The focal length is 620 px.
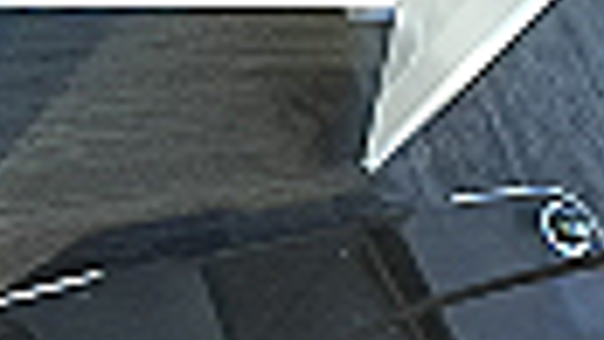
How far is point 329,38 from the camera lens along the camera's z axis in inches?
40.56

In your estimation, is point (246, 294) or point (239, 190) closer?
point (246, 294)

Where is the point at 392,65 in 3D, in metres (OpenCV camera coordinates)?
(0.132, -0.153, 0.939)

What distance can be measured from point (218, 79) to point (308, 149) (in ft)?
0.544

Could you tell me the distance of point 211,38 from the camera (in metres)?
0.944

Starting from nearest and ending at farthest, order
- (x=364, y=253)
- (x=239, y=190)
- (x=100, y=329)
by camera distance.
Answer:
1. (x=100, y=329)
2. (x=364, y=253)
3. (x=239, y=190)

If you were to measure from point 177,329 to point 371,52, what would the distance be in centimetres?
70.3

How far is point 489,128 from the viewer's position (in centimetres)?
107.5

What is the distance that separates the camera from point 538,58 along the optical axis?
3.953ft

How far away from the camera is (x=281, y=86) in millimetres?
951

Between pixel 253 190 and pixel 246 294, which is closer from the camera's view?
pixel 246 294

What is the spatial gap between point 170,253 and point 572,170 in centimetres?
72.2

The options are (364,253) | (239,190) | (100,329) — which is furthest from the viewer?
(239,190)

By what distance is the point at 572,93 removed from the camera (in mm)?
1193

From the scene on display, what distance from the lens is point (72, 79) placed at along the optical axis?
0.827 meters

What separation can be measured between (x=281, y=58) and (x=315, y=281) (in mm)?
489

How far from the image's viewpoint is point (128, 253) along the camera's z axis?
74.8 cm

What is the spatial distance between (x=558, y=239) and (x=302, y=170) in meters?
0.378

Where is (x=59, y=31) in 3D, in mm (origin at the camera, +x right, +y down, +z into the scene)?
(-333, -190, 854)

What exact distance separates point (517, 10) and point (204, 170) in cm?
43.7

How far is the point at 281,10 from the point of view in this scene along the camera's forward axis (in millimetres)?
1020

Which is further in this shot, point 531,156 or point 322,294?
point 531,156

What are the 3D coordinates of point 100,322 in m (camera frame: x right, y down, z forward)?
(-0.147, 0.112, 0.443)
